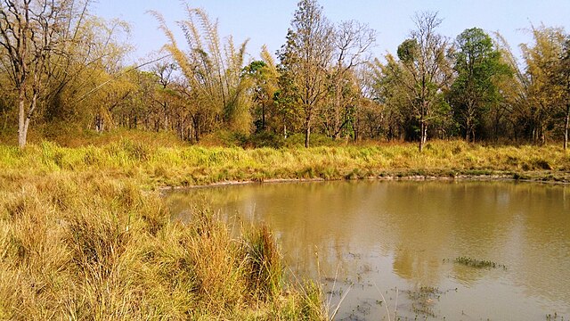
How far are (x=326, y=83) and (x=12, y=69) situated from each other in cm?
1234

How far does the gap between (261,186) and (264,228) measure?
24.6ft

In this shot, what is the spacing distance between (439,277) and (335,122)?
66.7ft

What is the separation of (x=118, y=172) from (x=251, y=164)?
163 inches

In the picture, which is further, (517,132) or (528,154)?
(517,132)

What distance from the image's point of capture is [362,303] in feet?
12.3

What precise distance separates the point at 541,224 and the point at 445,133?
70.8 ft

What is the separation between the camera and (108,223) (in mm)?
4078

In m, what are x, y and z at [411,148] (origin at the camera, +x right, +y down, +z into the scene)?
(5.17, -0.49, 18.06)

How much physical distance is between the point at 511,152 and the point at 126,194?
1483 cm

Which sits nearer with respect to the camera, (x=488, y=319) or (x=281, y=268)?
(x=488, y=319)

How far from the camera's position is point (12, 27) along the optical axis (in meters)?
12.4

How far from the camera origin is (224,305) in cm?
340

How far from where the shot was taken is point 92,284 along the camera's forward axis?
286 cm

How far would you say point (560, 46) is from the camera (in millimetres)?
21609

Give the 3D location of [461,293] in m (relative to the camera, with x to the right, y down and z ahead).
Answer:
(1.60, 1.21, 4.02)

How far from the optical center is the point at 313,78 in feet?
59.5

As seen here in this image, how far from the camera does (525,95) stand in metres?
24.8

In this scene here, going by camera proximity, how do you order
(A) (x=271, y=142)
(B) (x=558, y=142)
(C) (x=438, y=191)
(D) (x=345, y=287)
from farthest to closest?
(B) (x=558, y=142), (A) (x=271, y=142), (C) (x=438, y=191), (D) (x=345, y=287)

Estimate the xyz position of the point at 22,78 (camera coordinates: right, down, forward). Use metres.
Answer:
(-7.12, -2.21, 12.04)

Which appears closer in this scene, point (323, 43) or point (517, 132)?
point (323, 43)

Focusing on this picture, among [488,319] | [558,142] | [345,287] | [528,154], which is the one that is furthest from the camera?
[558,142]

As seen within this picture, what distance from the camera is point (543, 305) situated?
378cm
